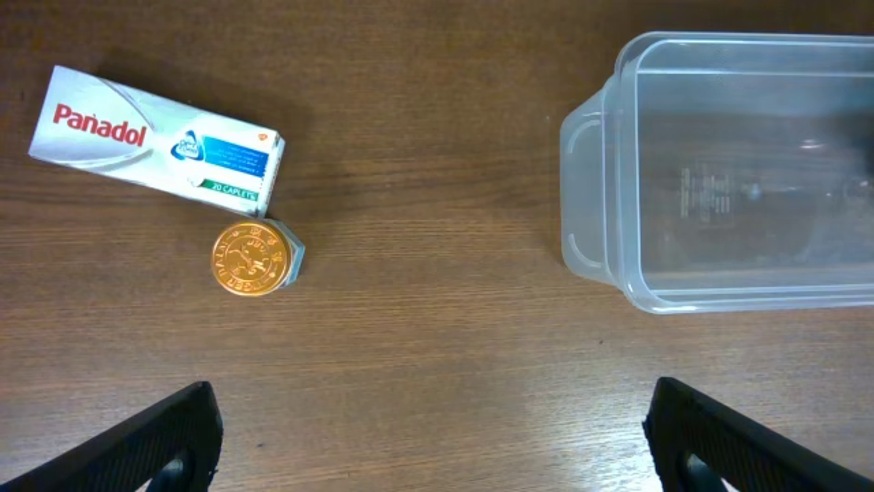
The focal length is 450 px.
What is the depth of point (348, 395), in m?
0.286
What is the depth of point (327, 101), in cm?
28.3
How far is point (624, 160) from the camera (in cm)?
21.5
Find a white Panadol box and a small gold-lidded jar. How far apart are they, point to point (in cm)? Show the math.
White Panadol box: at (156, 134), depth: about 24.1 cm
Small gold-lidded jar: at (256, 257), depth: about 22.5 cm
Difference in the image plane: about 9.1 cm
Depth difference = 24.1 - 22.5 = 1.6 cm
Total distance = sqrt(difference in the image plane^2 + depth difference^2) = sqrt(9.1^2 + 1.6^2) = 9.2 cm
